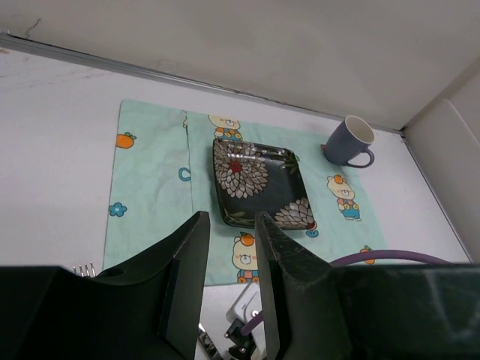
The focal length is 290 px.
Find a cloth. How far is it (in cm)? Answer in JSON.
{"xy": [163, 178], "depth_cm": 50.9}
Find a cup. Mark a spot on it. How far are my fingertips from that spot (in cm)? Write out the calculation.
Where the fingertips would meet: pixel (230, 216), depth ≈ 14.9 cm
Cup: pixel (352, 138), depth ≈ 63.9 cm
Forward = object depth − fingertip depth = 63.9 − 14.9 = 49.0 cm
Right of the fingertips ≈ 24.8 cm
Down from the fingertips ≈ -11.6 cm
Distance = √(forward² + right² + down²) = √(49.0² + 24.8² + (-11.6)²) = 56.1 cm
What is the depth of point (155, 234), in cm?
45.0
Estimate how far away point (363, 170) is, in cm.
75.3
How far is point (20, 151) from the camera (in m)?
0.437
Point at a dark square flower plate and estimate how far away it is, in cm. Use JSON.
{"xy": [257, 176], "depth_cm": 58.6}
